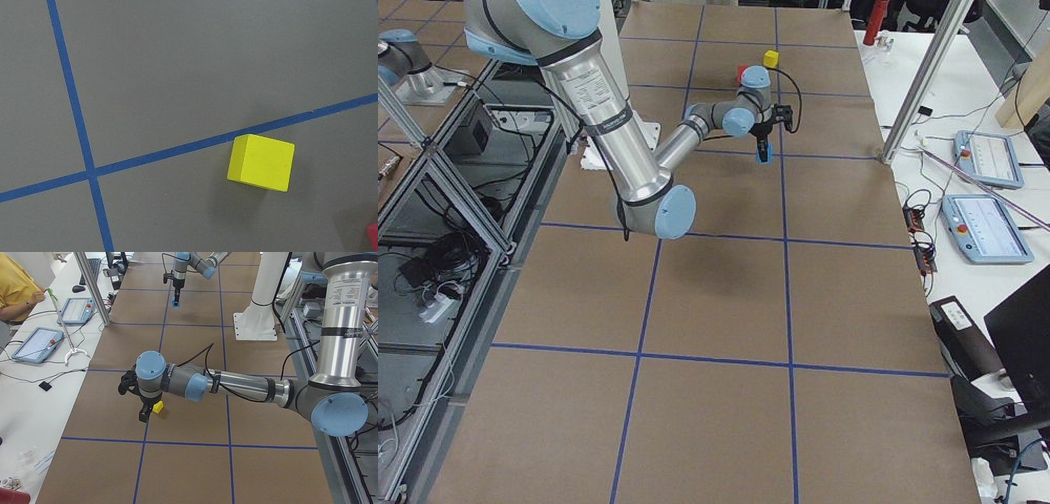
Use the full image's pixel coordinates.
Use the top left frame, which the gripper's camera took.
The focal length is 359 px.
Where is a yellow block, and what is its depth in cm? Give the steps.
Pixel: (261, 162)
Opposite edges: (231, 156), (291, 167)
Apparent size = sqrt((291 - 231)**2 + (167 - 156)**2) = 61 px
Actual size ~ 6.3 cm
Distance from the camera = focal length * actual size / apparent size = 359 * 6.3 / 61 = 37.1 cm
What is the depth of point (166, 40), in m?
0.431
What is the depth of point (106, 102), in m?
0.417
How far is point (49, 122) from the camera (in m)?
0.411
